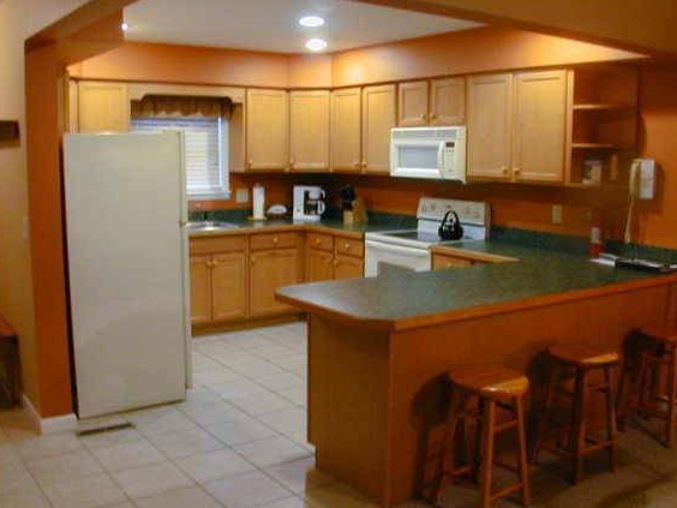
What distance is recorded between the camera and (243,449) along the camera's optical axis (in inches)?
153

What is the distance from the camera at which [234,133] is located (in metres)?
6.72

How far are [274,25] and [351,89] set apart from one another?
1.39m

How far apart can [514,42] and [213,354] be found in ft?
9.96

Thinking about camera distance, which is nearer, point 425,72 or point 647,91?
point 647,91

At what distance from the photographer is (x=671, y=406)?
155 inches

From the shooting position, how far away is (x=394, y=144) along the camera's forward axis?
6.02m

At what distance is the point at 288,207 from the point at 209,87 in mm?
1425

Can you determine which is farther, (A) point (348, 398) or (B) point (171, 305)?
(B) point (171, 305)

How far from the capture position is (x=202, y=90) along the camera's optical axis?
6.33 meters

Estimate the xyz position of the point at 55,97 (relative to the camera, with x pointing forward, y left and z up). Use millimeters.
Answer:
(3958, 1476, 814)

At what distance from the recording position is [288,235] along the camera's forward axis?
6.54 m

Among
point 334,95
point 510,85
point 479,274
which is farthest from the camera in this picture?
point 334,95

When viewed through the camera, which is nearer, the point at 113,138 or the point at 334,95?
the point at 113,138

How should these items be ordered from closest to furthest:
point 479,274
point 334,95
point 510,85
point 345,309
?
point 345,309, point 479,274, point 510,85, point 334,95

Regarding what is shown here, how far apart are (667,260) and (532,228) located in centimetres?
107

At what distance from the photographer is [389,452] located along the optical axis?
10.5 feet

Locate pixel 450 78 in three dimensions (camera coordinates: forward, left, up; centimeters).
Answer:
(555, -80, 126)

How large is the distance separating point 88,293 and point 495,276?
2.21 meters

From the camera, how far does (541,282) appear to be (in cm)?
389

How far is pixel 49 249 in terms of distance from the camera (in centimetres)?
405

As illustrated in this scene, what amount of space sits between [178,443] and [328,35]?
320cm

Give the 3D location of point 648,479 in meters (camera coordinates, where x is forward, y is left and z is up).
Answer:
(3.58, -1.44, -1.05)
